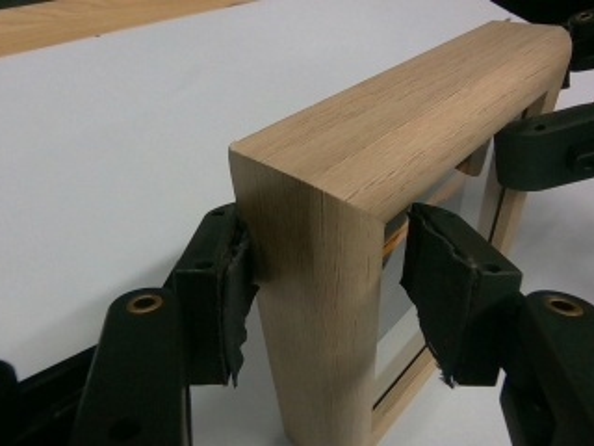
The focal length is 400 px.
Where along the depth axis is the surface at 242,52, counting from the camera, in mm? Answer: Relative to the camera, the surface at 242,52 sits at a depth of 306 millimetres.
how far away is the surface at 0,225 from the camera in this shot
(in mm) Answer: The camera is separated from the surface at 0,225 by 184 millimetres.
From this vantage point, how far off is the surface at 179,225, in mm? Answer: From the viewpoint of this photo, the surface at 179,225 is 202 millimetres away.
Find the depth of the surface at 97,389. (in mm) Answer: The camera is separated from the surface at 97,389 by 52 millimetres.
